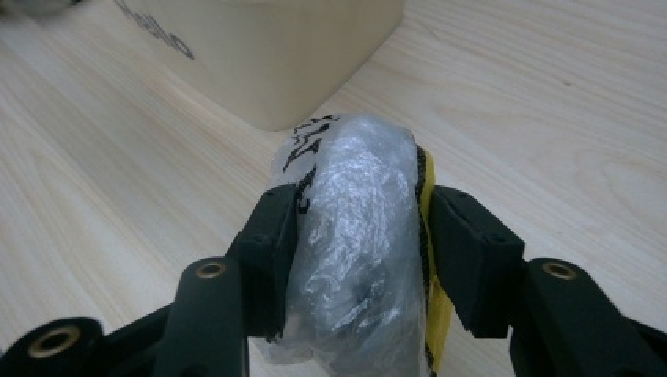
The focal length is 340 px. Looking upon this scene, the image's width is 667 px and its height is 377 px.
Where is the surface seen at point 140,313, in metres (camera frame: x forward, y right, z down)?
(0.167, -0.094, 0.061)

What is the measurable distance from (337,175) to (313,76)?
0.359ft

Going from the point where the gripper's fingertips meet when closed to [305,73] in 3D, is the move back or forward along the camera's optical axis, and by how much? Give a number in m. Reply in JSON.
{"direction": "forward", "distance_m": 0.066}

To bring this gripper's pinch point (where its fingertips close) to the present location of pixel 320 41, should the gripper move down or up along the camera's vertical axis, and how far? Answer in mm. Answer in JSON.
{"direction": "up", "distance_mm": 83}

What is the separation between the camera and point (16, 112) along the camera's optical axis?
238mm

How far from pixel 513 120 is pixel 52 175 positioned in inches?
10.96

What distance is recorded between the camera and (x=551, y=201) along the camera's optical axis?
169 mm

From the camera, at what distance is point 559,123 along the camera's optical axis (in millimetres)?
187

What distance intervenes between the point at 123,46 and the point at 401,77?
209 mm

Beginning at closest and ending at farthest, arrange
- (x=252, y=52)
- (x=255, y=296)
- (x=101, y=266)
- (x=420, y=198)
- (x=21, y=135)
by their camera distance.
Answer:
1. (x=255, y=296)
2. (x=420, y=198)
3. (x=252, y=52)
4. (x=101, y=266)
5. (x=21, y=135)

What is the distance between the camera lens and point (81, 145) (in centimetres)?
21.8

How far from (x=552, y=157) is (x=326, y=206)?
0.150m

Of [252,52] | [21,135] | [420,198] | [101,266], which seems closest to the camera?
[420,198]

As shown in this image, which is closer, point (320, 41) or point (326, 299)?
point (326, 299)

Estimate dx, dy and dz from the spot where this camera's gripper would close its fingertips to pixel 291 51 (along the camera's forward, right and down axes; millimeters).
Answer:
(48, -28, -73)

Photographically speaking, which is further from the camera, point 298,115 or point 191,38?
point 298,115

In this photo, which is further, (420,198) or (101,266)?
(101,266)

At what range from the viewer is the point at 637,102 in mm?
187

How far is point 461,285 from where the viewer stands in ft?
0.262

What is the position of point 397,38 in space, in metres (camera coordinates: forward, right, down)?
(0.227, 0.044, -0.101)

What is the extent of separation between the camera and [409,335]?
3.23 inches

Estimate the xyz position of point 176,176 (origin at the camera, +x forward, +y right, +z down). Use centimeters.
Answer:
(20.0, -9.1, -0.7)

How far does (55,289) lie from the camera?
177 millimetres

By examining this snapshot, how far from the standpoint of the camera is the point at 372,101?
207 millimetres

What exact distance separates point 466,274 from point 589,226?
0.125 m

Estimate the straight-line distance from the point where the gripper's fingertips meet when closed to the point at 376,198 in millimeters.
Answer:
24
